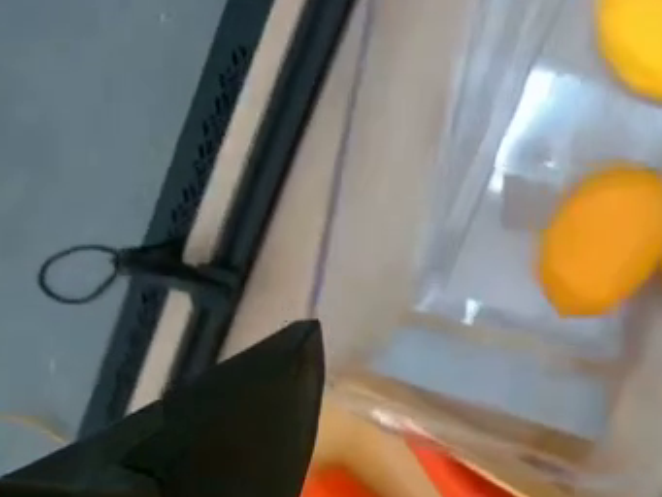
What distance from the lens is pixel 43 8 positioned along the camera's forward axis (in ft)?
4.940

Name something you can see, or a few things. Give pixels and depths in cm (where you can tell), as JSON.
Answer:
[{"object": "orange", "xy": [608, 237], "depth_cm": 26.6}, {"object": "clear bin", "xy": [501, 142]}, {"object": "lemon", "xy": [657, 28], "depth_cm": 25.4}]

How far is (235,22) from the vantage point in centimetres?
66.6

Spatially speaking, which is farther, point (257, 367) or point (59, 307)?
point (59, 307)

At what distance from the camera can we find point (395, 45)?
34.8 centimetres

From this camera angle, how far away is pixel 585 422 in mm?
274

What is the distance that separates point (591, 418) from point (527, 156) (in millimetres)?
140

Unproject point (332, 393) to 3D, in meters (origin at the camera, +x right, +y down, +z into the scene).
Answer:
(0.002, 0.065, 0.287)

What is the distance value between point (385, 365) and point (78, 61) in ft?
4.566

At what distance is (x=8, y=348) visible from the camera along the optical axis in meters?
1.680

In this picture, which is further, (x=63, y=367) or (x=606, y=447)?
(x=63, y=367)

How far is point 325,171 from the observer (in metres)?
0.374

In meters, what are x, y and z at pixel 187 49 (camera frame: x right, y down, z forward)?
(-0.289, -0.414, 1.378)

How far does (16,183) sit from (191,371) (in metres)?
1.367

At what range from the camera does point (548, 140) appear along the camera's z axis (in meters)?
0.322

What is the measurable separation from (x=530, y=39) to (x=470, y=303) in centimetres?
14.8

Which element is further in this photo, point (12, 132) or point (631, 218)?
point (12, 132)

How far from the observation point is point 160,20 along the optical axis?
1394mm
